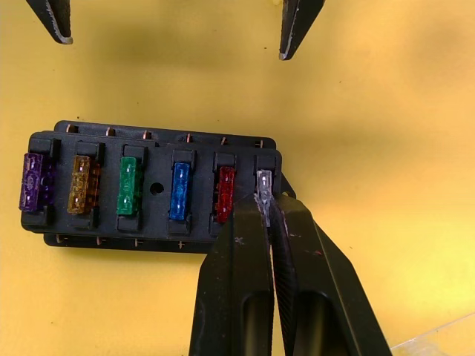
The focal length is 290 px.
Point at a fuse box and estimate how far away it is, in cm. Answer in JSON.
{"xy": [105, 185], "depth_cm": 10.4}
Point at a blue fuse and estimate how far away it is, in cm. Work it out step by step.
Pixel: (179, 200)
Edges: (177, 220), (182, 162)
Apparent size = √((182 - 177)² + (220 - 162)²) = 58 px
Actual size ≈ 2.1 cm
Depth = focal length × actual size / apparent size = 290 × 2.1 / 58 = 10.5 cm
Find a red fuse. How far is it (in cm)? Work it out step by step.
Pixel: (226, 172)
Edges: (221, 223), (228, 167)
Apparent size = √((228 - 221)² + (223 - 167)²) = 56 px
Actual size ≈ 2.0 cm
Depth = focal length × actual size / apparent size = 290 × 2.0 / 56 = 10.4 cm
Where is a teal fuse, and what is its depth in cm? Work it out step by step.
Pixel: (129, 196)
Edges: (128, 214), (132, 157)
Apparent size = √((132 - 128)² + (214 - 157)²) = 57 px
Actual size ≈ 2.0 cm
Depth = focal length × actual size / apparent size = 290 × 2.0 / 57 = 10.2 cm
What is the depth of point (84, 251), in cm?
12.1
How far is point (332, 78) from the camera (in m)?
0.141
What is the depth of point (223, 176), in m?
0.106
